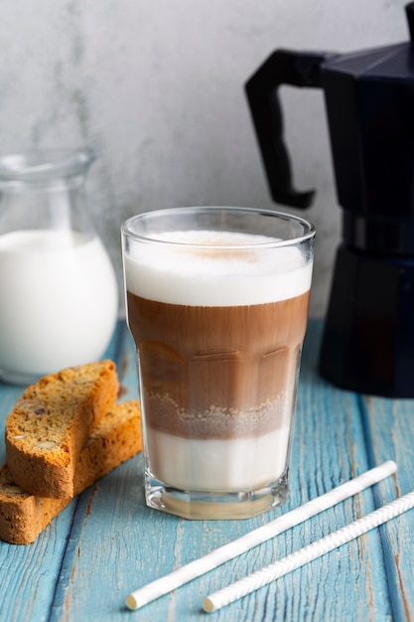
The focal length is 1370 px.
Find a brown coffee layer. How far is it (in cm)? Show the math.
Position in the image: (216, 366)
Edges: (141, 372), (298, 358)
Apparent span = √((298 - 141)² + (372 - 358)²) = 158 px
Physical span ≈ 6.7 cm
Depth = focal length · physical span / apparent span = 1370 · 6.7 / 158 = 58.1 cm
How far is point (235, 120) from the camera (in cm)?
83.3
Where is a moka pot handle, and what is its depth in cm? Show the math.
Position in the image: (273, 117)
Edges: (277, 201), (283, 50)
Apparent span = √((283 - 277)² + (201 - 50)²) = 151 px
Physical span ≈ 8.4 cm
Depth = focal length · physical span / apparent span = 1370 · 8.4 / 151 = 76.2 cm
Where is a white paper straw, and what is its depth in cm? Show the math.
Position in the image: (256, 536)
Edges: (127, 605), (395, 464)
Apparent span = √((395 - 127)² + (605 - 464)²) = 303 px
Physical span ≈ 12.7 cm
Depth = focal length · physical span / apparent span = 1370 · 12.7 / 303 = 57.4 cm
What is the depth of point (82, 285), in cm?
75.1
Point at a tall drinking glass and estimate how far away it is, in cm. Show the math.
Position in the image: (217, 353)
Edges: (217, 207), (217, 517)
Apparent span = 517 - 207 = 310 px
Physical span ≈ 13.3 cm
Depth = focal length · physical span / apparent span = 1370 · 13.3 / 310 = 58.8 cm
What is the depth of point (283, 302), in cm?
57.7
